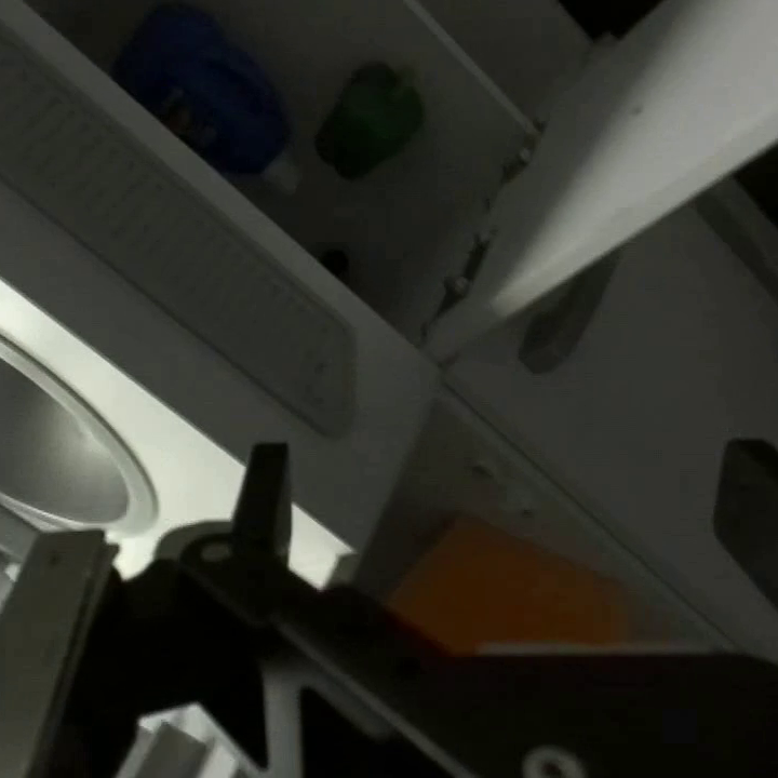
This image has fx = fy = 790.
Longest side of the green pepper located at (372,119) — how long?
=> 6.6 centimeters
If you measured straight from the blue bottle located at (208,92) to the pale panel located at (703,119) with a ruler, what would you get?
=> 29.2 centimeters
Is the green pepper located at (372,119) more than 7.3 centimeters wide, edge to edge?
=> No
Distance of the pale panel located at (703,119) from the lens?
=> 24.0 centimeters
